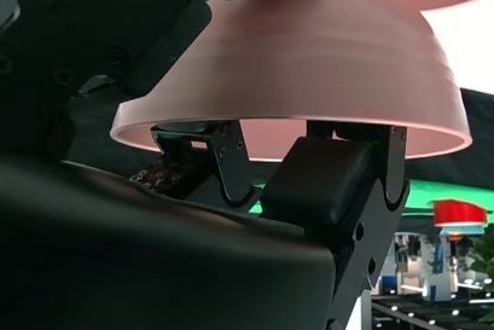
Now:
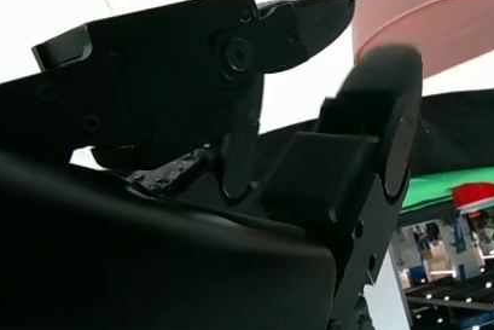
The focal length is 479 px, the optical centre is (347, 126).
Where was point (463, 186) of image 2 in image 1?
[447, 202]
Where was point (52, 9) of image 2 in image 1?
out of view
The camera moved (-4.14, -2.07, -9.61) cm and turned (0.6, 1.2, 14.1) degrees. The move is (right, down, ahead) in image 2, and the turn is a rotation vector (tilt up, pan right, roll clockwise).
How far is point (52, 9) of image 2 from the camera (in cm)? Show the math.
Same point in image 1: out of view, so can't triangulate
Estimated depth ≈ 28.9 cm
